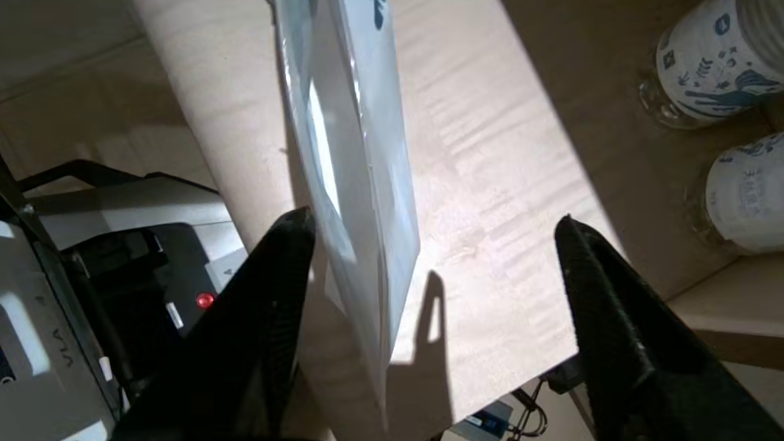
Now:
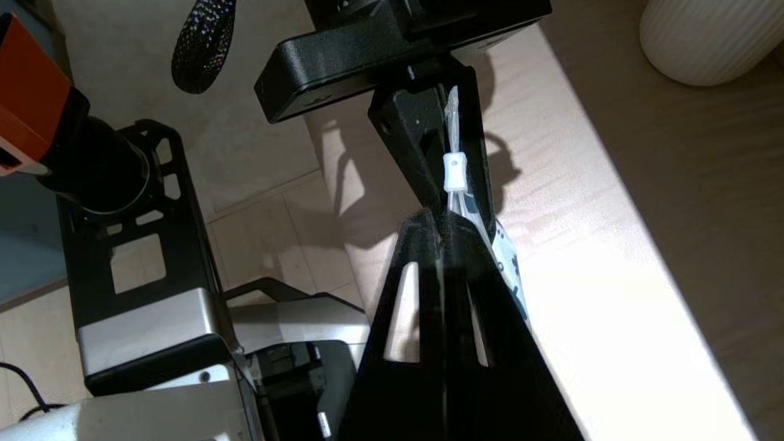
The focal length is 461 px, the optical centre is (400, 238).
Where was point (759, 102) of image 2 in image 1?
out of view
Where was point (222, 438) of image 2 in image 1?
[8, 300]
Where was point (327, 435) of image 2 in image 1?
[180, 326]
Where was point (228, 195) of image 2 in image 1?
[11, 71]
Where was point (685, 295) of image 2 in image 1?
[534, 60]
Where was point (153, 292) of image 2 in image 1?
out of view
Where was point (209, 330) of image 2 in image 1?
out of view
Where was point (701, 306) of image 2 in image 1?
[549, 71]
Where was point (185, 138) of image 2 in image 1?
out of view
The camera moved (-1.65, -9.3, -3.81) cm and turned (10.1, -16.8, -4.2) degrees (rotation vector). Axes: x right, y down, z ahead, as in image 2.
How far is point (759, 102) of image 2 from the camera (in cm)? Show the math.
In image 1: out of view, so can't triangulate
Depth by eye ~ 34.5 cm
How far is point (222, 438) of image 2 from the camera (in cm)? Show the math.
In image 1: (8, 300)
Lens distortion: small
Without the rotation = (8, 300) rotated by (-10.1, 16.8, 4.2) degrees = (186, 347)
Shift in y = 347 - 438 = -91 px
Pixels from centre = 347 - 238 = 109 px
Depth = (focal length * move down - pixels from centre * move ahead) / shift = (461 * (-9.3) - 109 * (-3.81)) / (-91) = (-4287.3 - (-415.29)) / (-91) = -3872.01 / (-91) = 42.5 cm
